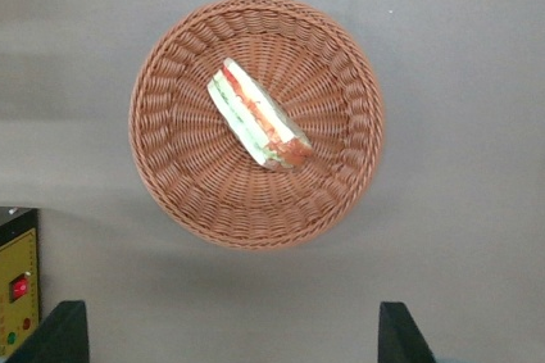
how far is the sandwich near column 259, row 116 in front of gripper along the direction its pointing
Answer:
Approximately 36.7 centimeters
